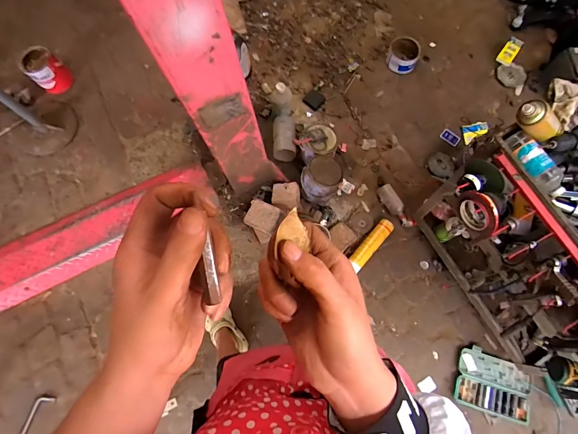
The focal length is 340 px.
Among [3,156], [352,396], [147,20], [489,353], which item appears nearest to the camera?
[352,396]

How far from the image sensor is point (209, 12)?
2.257ft

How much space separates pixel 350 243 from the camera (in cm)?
138.4

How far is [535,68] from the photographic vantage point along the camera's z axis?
5.181 ft

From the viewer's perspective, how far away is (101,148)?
1.740 metres

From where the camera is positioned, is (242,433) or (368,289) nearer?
(242,433)

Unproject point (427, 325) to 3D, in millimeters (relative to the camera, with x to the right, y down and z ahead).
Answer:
(567, 440, 1340)

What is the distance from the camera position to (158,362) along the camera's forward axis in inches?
8.65

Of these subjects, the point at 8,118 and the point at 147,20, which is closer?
the point at 147,20

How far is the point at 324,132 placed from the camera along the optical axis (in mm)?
1423

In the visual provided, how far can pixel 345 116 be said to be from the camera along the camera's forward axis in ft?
5.229

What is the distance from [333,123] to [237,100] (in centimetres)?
76.2

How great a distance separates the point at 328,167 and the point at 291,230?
3.873 feet

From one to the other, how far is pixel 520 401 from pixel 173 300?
5.036 feet

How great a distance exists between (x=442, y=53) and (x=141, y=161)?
1.608 m

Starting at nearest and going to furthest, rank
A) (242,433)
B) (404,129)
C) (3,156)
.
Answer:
(242,433) < (404,129) < (3,156)

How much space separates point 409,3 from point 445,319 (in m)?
1.624

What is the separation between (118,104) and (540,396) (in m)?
2.271

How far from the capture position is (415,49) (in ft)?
5.219

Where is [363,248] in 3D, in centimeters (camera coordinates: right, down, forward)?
(31.9, 13.4, 141.8)

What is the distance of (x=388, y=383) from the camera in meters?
0.253

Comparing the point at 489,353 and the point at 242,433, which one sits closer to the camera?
the point at 242,433

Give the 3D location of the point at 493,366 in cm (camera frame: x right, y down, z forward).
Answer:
(80.3, 58.6, 127.0)
